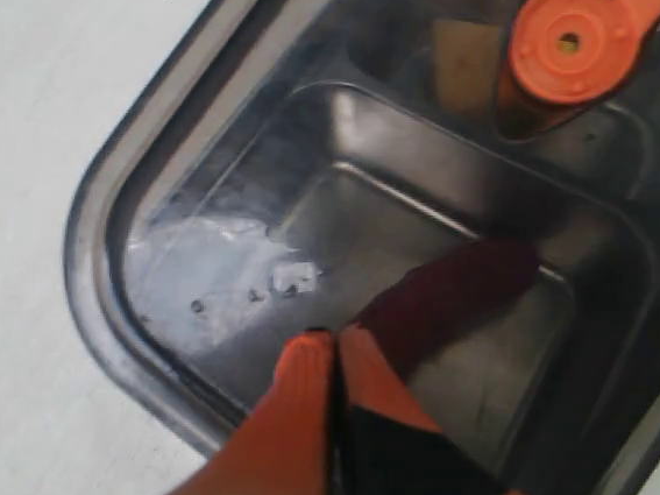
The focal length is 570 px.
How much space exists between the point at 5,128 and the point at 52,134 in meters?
0.026

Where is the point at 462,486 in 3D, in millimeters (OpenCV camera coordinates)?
(15, 27, 66)

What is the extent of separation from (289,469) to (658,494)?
0.188 metres

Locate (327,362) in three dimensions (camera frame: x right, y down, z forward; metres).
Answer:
(0.000, 0.020, 0.100)

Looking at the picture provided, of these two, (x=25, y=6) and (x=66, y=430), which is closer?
(x=66, y=430)

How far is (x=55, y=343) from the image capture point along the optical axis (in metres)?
0.241

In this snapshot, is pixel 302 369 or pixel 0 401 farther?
pixel 0 401

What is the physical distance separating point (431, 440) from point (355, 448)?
0.010 meters

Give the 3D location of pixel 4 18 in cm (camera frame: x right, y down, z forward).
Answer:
(-18.3, -12.9, 31.9)

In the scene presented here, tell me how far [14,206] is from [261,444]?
0.241 metres

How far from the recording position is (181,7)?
1.031 feet

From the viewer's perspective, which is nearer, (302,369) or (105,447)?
(302,369)

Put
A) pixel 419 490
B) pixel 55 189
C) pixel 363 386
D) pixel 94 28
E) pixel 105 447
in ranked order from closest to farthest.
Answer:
pixel 419 490, pixel 363 386, pixel 105 447, pixel 55 189, pixel 94 28

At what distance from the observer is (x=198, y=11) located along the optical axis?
0.312 metres

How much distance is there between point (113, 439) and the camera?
0.225m

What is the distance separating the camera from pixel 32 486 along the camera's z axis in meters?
0.220

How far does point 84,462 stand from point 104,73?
0.622ft

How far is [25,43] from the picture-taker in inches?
12.20

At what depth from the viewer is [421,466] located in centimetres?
7.1

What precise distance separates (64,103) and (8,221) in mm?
68

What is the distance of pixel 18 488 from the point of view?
220 mm

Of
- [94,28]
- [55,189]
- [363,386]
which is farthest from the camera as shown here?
[94,28]

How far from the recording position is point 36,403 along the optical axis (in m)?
0.232
